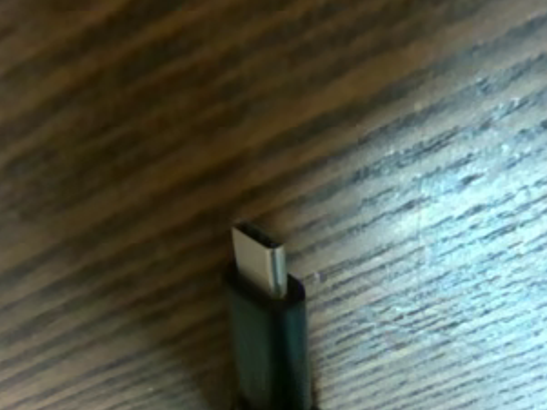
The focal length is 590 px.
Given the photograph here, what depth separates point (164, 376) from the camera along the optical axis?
91mm

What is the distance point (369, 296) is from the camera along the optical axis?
0.268 feet

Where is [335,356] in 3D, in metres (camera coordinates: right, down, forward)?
(0.009, 0.023, 0.089)

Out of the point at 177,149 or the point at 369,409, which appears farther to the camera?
the point at 369,409

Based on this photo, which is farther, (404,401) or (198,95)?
(404,401)

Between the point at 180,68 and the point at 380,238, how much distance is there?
0.108 feet

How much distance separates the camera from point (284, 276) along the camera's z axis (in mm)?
77

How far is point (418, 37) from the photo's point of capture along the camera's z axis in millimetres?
61

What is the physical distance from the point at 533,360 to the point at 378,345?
0.03m

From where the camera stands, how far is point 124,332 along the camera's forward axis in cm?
8.6

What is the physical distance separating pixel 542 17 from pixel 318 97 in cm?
2.4

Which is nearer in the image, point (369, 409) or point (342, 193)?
point (342, 193)

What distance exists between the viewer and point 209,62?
6.3 cm

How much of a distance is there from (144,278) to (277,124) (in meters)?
0.03

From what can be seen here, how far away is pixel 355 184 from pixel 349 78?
14 millimetres

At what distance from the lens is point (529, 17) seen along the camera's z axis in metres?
0.06

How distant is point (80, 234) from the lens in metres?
0.08

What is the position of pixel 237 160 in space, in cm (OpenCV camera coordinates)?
(-0.4, -0.5, 6.9)

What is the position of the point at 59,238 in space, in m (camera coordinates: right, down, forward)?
(-0.027, 0.004, 0.076)

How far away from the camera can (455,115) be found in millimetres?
66
